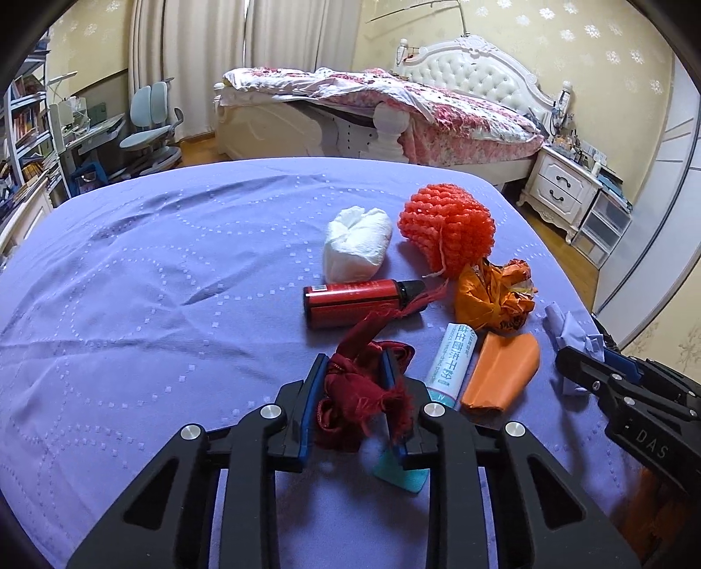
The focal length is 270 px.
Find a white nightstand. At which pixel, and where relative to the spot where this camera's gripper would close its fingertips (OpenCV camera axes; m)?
(561,187), offset (1.487, -0.794, 1.244)

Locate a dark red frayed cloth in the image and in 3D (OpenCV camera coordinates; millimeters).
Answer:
[364,395], at (4, 34, 87)

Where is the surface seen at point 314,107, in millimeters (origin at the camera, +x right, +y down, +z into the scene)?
(-127, -625, 733)

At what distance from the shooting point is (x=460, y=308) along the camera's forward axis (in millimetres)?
152

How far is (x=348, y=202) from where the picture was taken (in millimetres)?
246

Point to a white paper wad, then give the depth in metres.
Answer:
[358, 243], 0.153 metres

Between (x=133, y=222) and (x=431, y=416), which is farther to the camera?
(x=133, y=222)

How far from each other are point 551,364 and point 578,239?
2.076m

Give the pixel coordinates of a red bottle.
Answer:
(355, 300)

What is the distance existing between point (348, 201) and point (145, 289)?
0.193 meters

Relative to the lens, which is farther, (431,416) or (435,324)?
(435,324)

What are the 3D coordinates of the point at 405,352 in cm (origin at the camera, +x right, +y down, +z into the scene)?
(2.5, 2.7, 12.1)

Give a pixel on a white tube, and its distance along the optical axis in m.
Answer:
(451, 360), 0.131 m

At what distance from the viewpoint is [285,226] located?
21.3cm

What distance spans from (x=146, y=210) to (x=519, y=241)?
39.2 centimetres

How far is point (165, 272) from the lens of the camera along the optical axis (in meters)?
0.165

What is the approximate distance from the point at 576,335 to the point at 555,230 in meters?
2.102

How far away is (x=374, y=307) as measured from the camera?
143 millimetres

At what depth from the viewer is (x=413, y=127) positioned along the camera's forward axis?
2.007 feet

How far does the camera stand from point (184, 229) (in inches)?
7.88

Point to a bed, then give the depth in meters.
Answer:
(394, 113), 0.537 meters

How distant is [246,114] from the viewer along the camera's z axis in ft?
3.992

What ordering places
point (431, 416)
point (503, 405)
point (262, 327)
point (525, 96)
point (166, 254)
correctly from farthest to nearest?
point (525, 96) → point (166, 254) → point (262, 327) → point (503, 405) → point (431, 416)
